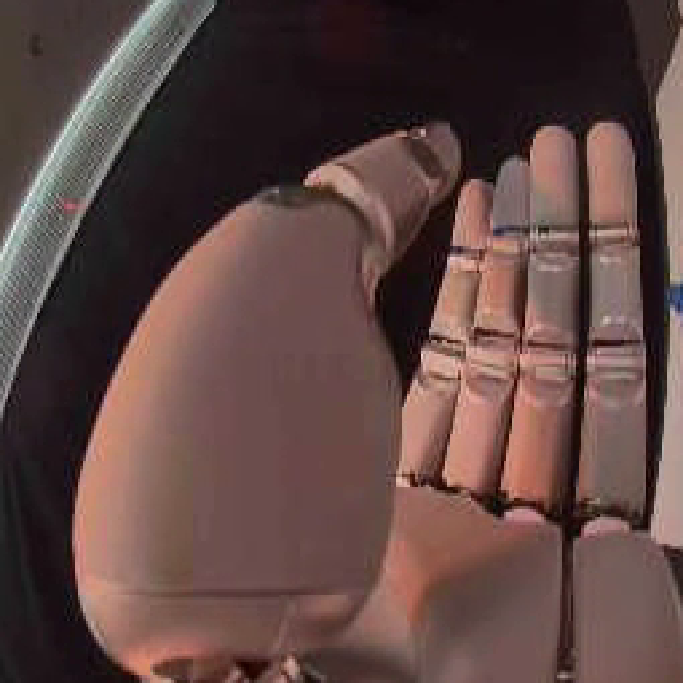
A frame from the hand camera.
Q1. Roughly how far is the spot at (49, 239) from the spot at (247, 41) in the actual scene?
[A] 68 cm [B] 103 cm
A1. B

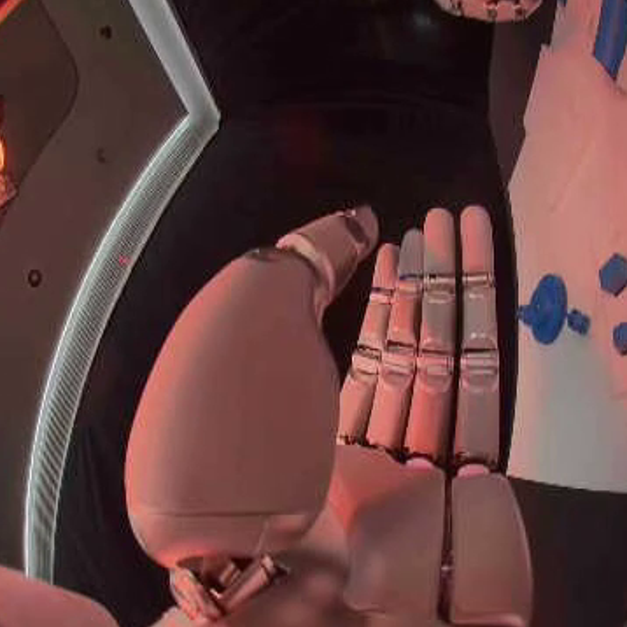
Q2. Roughly how far is the spot at (146, 125) from the spot at (263, 214) in the actual scene?
[A] 365 cm [B] 59 cm [C] 108 cm [D] 199 cm
A2. C

